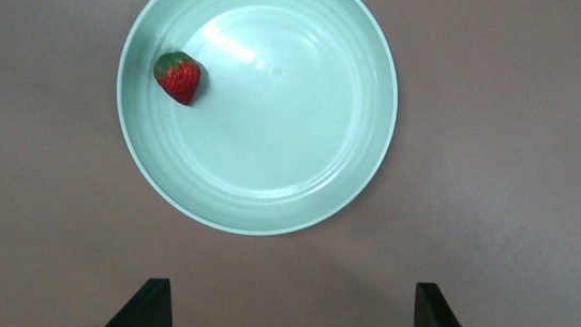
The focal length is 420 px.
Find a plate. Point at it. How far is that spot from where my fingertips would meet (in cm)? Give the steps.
Where the fingertips would meet: pixel (293, 305), depth ≈ 16.4 cm
Plate: pixel (284, 133), depth ≈ 32.0 cm
Forward = object depth − fingertip depth = 32.0 − 16.4 = 15.6 cm
Right of the fingertips ≈ -1.7 cm
Down from the fingertips ≈ -7.4 cm
Straight-line distance = √(forward² + right² + down²) = √(15.6² + (-1.7)² + (-7.4)²) = 17.3 cm
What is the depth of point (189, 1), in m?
0.298
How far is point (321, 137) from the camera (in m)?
0.320
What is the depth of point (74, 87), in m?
0.316
